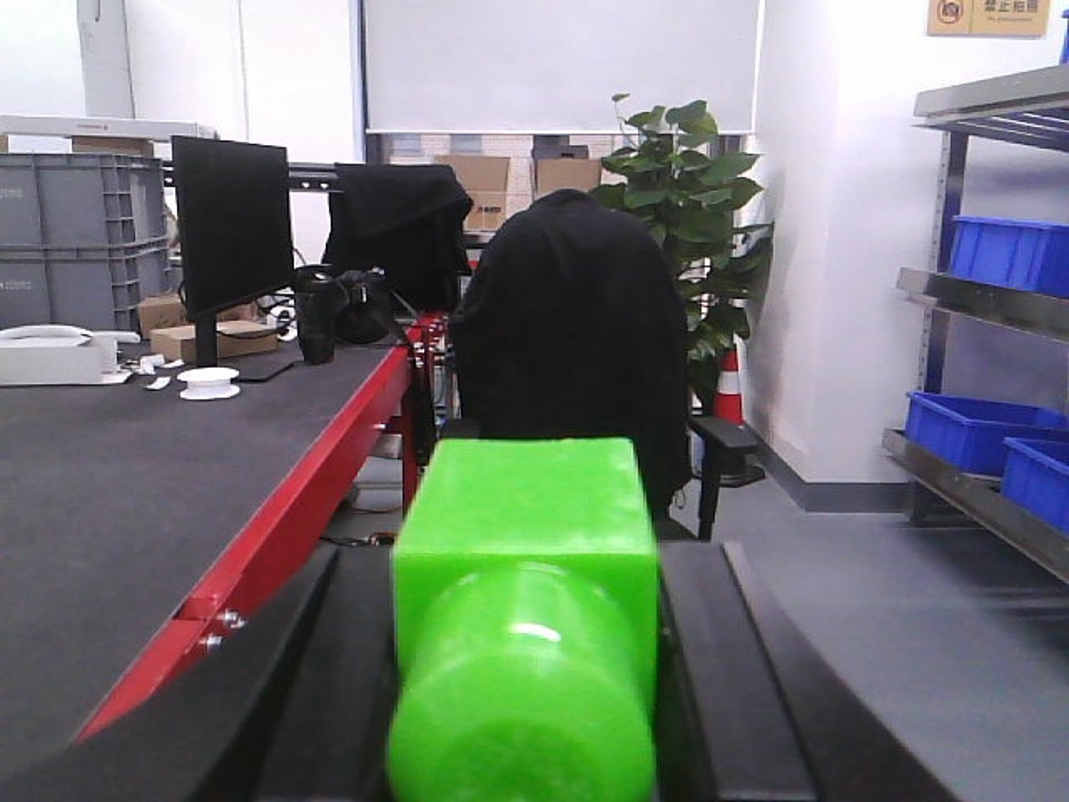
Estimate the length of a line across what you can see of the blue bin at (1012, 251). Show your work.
Physical size ~ 15.8 cm
Edges: (1008, 286), (1016, 221)
Apparent size = sqrt((1016 - 1008)**2 + (286 - 221)**2) = 65 px
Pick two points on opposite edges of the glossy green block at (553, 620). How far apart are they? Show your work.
Physical size ~ 2.9 cm
Edges: (396, 620), (657, 620)
Apparent size = 657 - 396 = 261 px
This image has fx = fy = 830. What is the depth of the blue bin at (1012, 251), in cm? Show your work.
Distance = focal length * physical size / apparent size = 830 * 15.8 / 65 = 201.8 cm
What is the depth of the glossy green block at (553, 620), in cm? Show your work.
Distance = focal length * physical size / apparent size = 830 * 2.9 / 261 = 9.2 cm
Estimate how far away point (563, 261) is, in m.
1.872
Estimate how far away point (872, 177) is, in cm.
259.2
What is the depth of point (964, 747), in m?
1.709
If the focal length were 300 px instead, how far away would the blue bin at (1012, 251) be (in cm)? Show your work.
Distance = focal length * physical size / apparent size = 300 * 15.8 / 65 = 72.9 cm
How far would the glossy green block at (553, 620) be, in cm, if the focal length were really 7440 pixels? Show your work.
Distance = focal length * physical size / apparent size = 7440 * 2.9 / 261 = 82.7 cm
